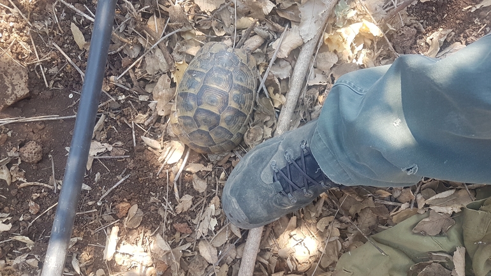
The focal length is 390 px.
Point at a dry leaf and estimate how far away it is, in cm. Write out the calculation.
Position in the image: (449, 201)
Edges: (426, 203), (470, 198)
Apparent size = sqrt((470 - 426)^2 + (203 - 198)^2) = 44 px
True size ≈ 6.6 cm
Distance from the camera = focal length * true size / apparent size = 390 * 6.6 / 44 = 58.5 cm
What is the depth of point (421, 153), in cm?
36.4
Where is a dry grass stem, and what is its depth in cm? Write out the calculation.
Position in the image: (147, 52)
Edges: (116, 78), (180, 29)
Apparent size = sqrt((180 - 116)^2 + (78 - 29)^2) = 81 px
True size ≈ 13.9 cm
Distance from the camera = focal length * true size / apparent size = 390 * 13.9 / 81 = 66.9 cm
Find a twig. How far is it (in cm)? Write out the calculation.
Position in the image: (328, 236)
Edges: (314, 274), (345, 196)
Apparent size = sqrt((345 - 314)^2 + (274 - 196)^2) = 84 px
True size ≈ 13.2 cm
Distance from the camera = focal length * true size / apparent size = 390 * 13.2 / 84 = 61.3 cm
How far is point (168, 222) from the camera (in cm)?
63.7
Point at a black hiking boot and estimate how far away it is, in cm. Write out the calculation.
Position in the image: (274, 180)
Edges: (227, 217), (316, 125)
Apparent size = sqrt((316 - 227)^2 + (217 - 125)^2) = 128 px
True size ≈ 18.1 cm
Distance from the camera = focal length * true size / apparent size = 390 * 18.1 / 128 = 55.1 cm
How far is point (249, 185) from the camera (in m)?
0.558
